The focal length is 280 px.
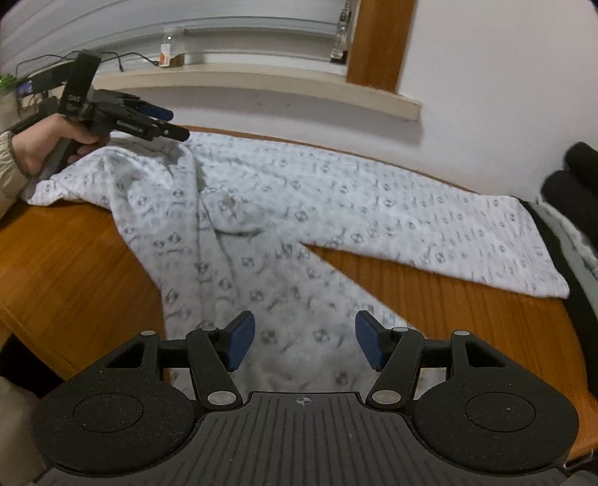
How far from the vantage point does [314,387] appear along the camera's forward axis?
14.2 cm

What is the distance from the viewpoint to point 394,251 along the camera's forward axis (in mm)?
243

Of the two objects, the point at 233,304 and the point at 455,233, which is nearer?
the point at 233,304

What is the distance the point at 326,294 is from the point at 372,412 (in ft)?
0.477

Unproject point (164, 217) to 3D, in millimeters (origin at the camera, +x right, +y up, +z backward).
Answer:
(-127, 26, -229)

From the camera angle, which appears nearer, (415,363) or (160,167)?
(415,363)

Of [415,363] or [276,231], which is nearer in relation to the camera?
[415,363]

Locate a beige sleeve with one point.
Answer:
[8, 168]

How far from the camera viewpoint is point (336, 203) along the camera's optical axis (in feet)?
0.946

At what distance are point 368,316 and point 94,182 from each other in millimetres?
283

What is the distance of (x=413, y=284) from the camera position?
223 mm

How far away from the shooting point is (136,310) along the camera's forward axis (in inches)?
6.55

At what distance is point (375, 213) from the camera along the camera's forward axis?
0.945 feet

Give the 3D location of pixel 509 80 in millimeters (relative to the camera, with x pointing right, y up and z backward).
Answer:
(310, 253, -282)

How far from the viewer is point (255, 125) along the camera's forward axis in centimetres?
43.5

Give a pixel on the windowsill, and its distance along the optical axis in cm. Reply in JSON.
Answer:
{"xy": [232, 80], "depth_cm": 35.6}

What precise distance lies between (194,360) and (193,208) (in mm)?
198

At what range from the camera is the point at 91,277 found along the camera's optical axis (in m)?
0.177

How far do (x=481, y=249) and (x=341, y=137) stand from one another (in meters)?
0.270
